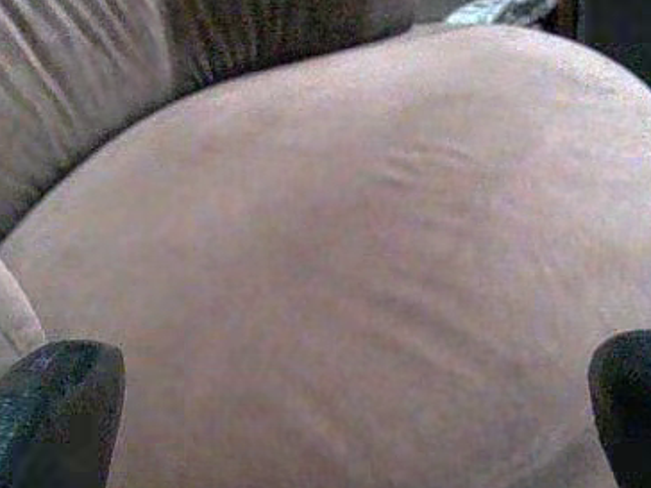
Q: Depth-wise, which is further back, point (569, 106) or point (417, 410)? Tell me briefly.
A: Depth comparison of point (569, 106) and point (417, 410): the farther is point (569, 106).
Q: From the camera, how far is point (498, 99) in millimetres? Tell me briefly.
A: Point (498, 99) is at a depth of 584 mm.
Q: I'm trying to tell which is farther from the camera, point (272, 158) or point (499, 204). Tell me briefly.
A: Between point (272, 158) and point (499, 204), the more distant from the lens is point (272, 158).
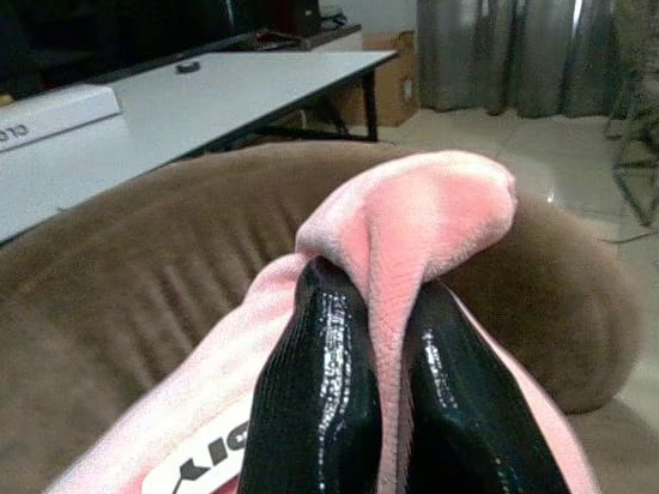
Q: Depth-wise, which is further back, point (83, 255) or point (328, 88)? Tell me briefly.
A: Depth comparison of point (83, 255) and point (328, 88): the farther is point (328, 88).
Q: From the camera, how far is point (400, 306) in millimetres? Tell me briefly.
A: Point (400, 306) is at a depth of 71 mm.
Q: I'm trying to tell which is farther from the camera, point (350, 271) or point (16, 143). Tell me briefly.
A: Between point (350, 271) and point (16, 143), the more distant from the lens is point (16, 143).
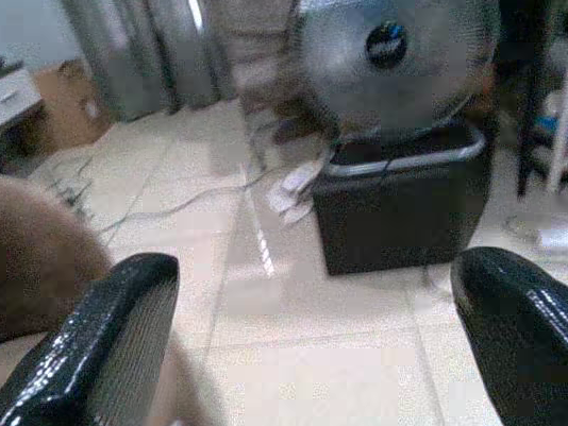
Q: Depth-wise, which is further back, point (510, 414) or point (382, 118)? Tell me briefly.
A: Depth comparison of point (510, 414) and point (382, 118): the farther is point (382, 118).
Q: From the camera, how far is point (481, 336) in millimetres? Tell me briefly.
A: Point (481, 336) is at a depth of 88 mm.
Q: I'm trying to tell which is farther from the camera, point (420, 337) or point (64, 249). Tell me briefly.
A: Between point (420, 337) and point (64, 249), the more distant from the lens is point (420, 337).
